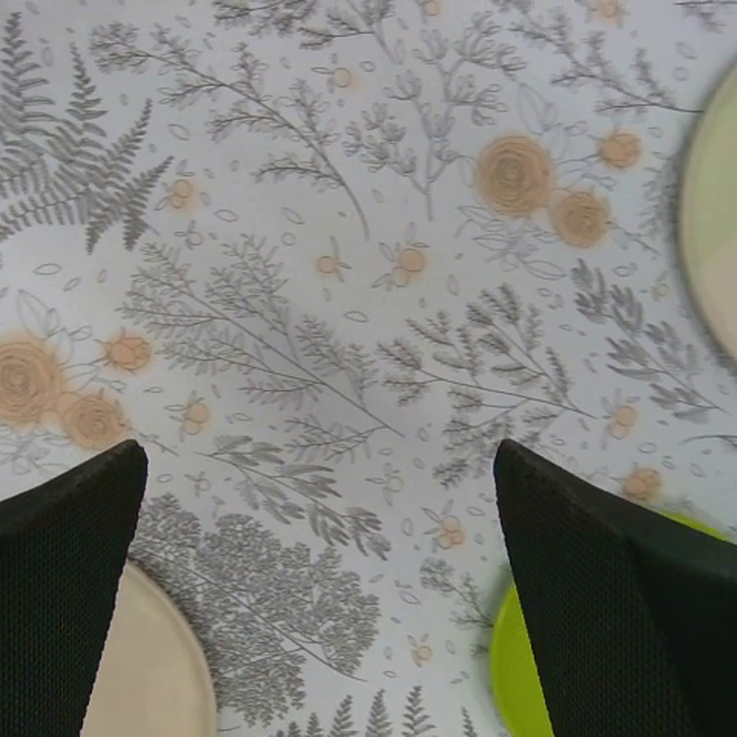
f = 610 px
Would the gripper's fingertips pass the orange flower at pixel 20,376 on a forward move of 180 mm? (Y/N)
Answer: Y
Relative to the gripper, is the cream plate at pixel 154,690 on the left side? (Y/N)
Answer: Y
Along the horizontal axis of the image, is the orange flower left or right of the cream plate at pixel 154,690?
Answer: left
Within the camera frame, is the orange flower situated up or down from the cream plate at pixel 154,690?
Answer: up
